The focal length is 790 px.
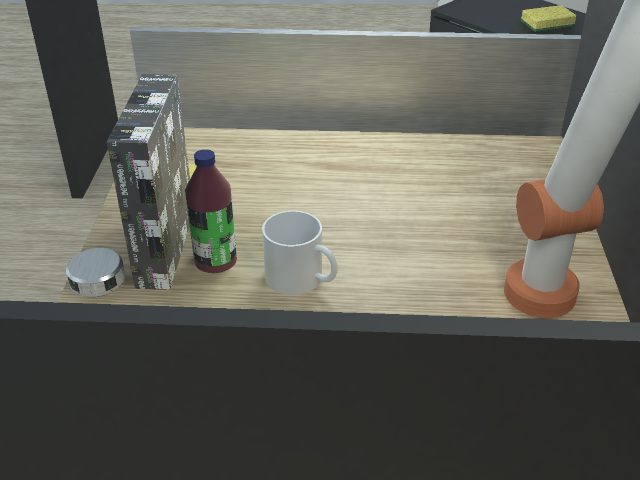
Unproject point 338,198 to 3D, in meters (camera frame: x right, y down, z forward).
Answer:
(0.033, -0.074, 1.408)

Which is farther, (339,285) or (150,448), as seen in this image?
(339,285)

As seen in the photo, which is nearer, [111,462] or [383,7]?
[111,462]

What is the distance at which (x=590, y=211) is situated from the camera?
3.506ft

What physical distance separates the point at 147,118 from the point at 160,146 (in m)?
0.04

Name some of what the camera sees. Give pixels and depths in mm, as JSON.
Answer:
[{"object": "mug", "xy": [295, 261], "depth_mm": 1165}, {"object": "can", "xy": [95, 272], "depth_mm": 1194}]

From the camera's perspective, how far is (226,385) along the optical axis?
0.63 m

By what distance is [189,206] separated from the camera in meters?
1.18

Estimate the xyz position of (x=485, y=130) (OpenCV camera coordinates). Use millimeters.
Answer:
(345, -228, 1654)

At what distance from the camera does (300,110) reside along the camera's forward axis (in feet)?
5.41

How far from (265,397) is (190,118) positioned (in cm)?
112.8

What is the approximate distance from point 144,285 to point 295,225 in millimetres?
248

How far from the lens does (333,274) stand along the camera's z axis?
1175 mm

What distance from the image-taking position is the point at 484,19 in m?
1.97

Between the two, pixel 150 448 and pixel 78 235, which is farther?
pixel 78 235

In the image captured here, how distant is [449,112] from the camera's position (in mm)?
1633

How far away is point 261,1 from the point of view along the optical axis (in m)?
3.85

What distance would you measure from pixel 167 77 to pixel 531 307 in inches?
25.32
